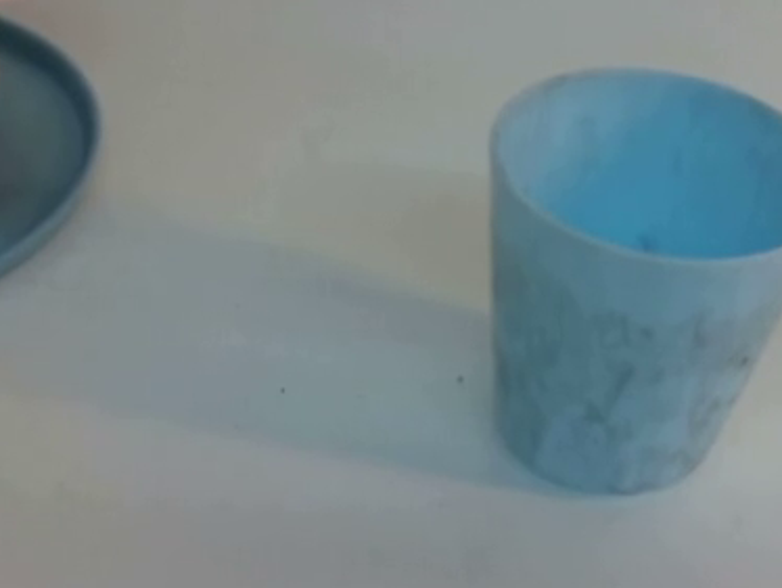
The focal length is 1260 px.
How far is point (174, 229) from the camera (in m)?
0.40
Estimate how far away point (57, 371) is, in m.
0.34
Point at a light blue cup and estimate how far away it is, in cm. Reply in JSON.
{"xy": [657, 275], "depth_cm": 27.2}
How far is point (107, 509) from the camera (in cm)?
30.9
